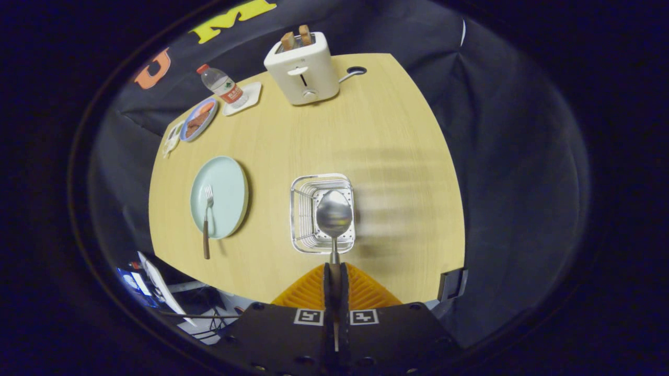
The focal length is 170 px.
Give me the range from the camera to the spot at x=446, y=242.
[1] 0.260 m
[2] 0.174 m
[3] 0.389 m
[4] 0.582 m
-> 1
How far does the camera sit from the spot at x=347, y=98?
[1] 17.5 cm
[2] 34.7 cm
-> 2
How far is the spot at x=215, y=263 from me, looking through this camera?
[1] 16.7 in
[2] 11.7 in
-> 2
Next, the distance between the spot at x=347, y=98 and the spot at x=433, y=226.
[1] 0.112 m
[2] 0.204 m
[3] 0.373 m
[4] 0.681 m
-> 3
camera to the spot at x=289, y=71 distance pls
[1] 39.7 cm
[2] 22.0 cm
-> 2
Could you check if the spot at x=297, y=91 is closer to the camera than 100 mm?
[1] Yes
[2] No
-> 2
